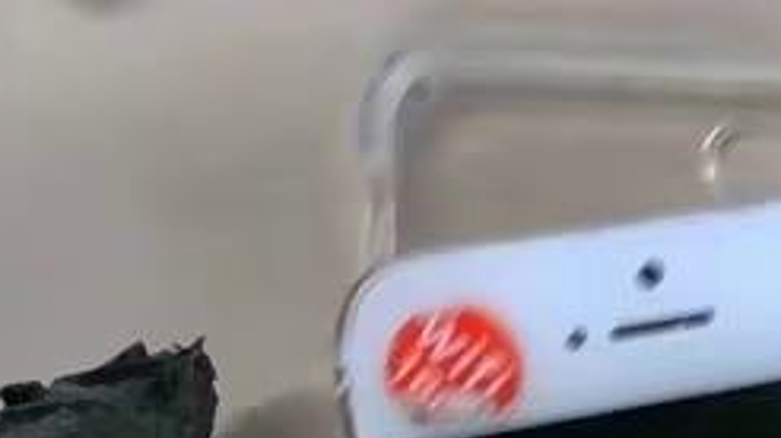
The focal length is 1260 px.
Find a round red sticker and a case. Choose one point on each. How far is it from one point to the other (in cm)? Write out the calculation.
Round red sticker: at (452, 366), depth ≈ 10.5 cm
Case: at (500, 131), depth ≈ 12.7 cm
Offset across the image ≈ 2.3 cm
Depth offset = 12.7 - 10.5 = 2.2 cm
Distance = √(offset across the image² + depth offset²) = √(2.3² + 2.2²) = 3.2 cm
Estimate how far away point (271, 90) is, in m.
0.12
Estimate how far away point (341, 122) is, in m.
0.12
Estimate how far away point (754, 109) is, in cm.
13.3
